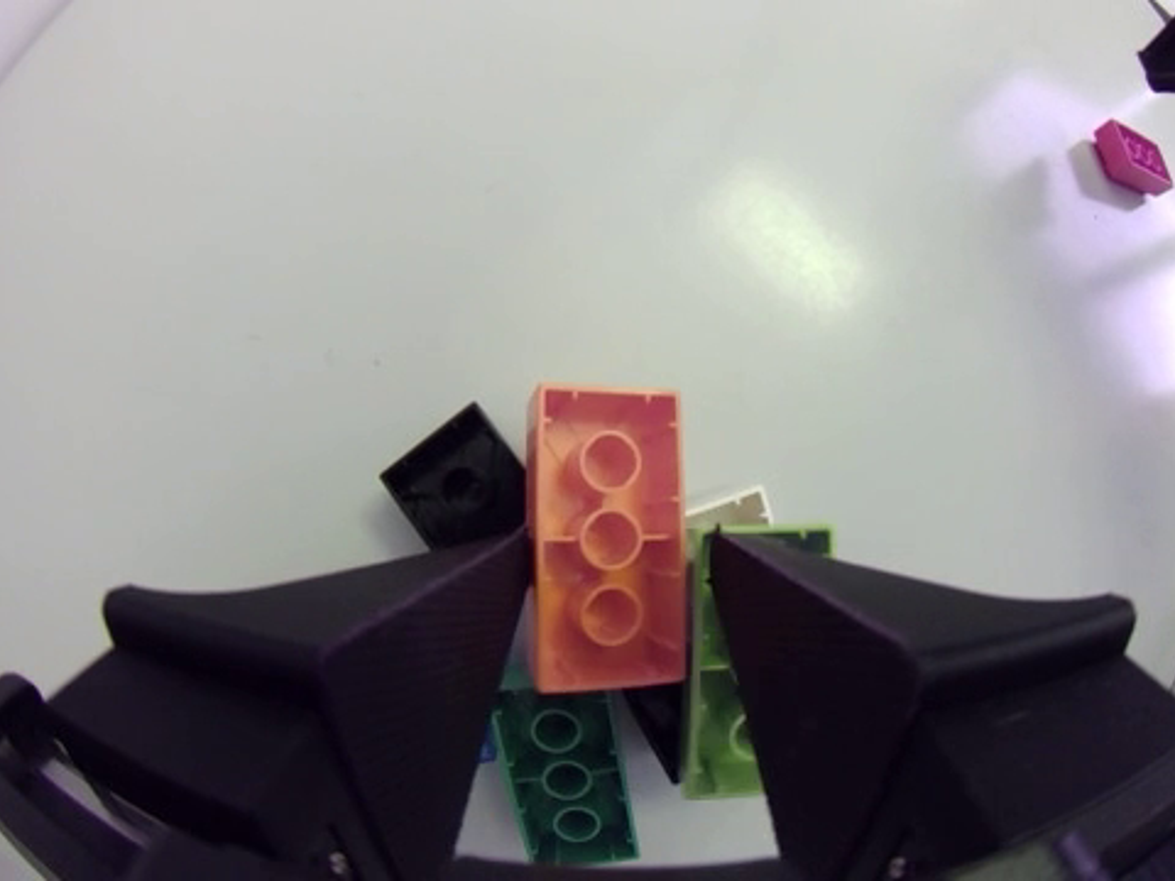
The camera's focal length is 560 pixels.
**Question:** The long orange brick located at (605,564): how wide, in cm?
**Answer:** approximately 3.7 cm

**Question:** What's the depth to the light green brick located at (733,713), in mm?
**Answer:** approximately 113 mm

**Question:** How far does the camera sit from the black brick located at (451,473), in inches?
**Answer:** approximately 5.2 in

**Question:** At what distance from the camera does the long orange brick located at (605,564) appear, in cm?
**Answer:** approximately 12.7 cm

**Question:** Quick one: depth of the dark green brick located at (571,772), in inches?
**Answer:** approximately 4.9 in

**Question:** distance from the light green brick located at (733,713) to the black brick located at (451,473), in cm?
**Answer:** approximately 8.9 cm

